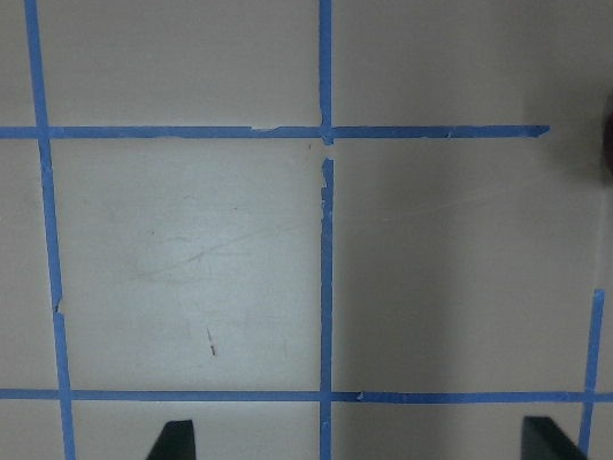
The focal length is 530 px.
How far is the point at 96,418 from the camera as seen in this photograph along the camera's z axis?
0.497 meters

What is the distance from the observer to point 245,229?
0.463m

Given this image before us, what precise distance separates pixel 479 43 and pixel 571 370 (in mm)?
299

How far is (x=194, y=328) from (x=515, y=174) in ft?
1.016

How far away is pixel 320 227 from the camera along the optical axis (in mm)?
461

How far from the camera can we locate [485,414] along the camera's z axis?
0.486 meters

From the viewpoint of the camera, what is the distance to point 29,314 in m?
0.480

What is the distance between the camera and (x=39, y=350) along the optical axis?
0.486 metres

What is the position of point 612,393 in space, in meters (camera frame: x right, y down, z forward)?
(0.279, 0.150, 0.480)

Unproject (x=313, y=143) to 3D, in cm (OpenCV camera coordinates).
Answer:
(0.6, -7.3, 44.9)

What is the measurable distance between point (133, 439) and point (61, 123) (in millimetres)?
294

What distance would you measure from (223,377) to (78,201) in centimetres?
20.1

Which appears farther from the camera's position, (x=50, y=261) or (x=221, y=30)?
(x=50, y=261)

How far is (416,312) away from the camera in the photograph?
0.472m

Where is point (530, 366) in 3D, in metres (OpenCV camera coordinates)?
(0.202, 0.123, 0.477)

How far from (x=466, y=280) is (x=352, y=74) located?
0.661 feet

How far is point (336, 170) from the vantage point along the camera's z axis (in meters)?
0.452

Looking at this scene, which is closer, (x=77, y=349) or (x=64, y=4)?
(x=64, y=4)

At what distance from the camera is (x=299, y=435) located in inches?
19.48

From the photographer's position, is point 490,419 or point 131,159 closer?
point 131,159

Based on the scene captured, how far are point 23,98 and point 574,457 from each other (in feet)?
1.545
